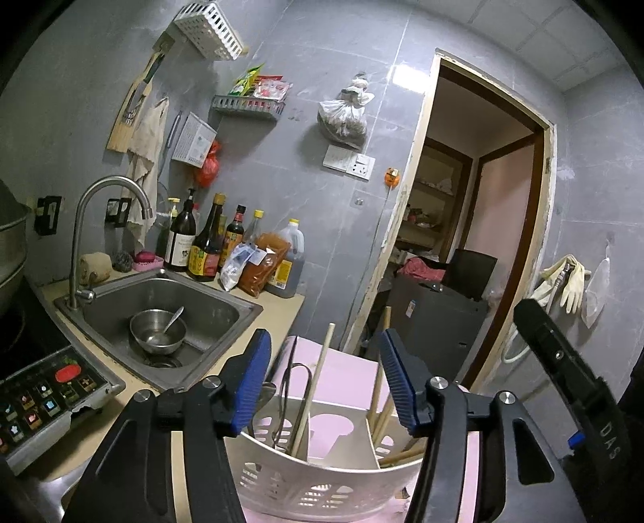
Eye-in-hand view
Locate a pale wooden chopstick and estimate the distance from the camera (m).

column 310, row 396, 0.189 meters

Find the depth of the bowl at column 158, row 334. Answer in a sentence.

From where the picture was taken, the bowl at column 158, row 334 is about 0.557 meters away.

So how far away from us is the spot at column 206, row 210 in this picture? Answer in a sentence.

The estimated depth of the spot at column 206, row 210 from the camera is 0.855 meters.

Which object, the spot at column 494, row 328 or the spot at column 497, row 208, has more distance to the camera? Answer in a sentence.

Of the two, the spot at column 494, row 328 and the spot at column 497, row 208, the farther is the spot at column 497, row 208.

